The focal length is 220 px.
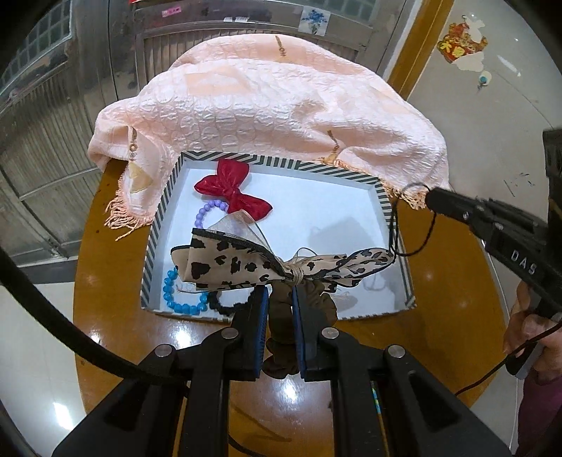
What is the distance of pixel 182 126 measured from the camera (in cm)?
26.2

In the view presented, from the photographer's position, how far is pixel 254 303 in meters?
0.101

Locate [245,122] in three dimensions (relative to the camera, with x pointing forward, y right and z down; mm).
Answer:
(281, -52, -166)

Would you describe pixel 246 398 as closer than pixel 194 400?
No

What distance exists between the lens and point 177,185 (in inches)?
10.80

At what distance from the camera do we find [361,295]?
0.267m

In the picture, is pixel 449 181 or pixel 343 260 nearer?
pixel 343 260

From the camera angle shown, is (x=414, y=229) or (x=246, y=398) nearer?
(x=246, y=398)

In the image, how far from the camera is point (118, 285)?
0.684ft

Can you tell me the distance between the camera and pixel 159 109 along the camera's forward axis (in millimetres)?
231

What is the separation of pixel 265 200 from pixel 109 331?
0.278 meters

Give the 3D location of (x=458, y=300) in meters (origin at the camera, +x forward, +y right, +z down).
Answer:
(0.297, 0.338, 0.123)

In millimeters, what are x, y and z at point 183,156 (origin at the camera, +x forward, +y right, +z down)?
(280, -145, -118)

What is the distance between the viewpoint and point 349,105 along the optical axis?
0.335 m

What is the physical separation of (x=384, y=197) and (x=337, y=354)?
316 mm

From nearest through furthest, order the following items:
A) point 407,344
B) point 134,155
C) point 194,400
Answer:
point 194,400
point 134,155
point 407,344

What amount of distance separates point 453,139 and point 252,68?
579 mm

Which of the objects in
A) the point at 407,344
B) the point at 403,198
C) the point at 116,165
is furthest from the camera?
the point at 403,198

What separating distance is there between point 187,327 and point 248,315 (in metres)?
0.160

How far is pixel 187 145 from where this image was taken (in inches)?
11.53

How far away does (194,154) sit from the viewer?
0.930 feet

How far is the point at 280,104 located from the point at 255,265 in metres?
0.272

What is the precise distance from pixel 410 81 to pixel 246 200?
0.702 metres
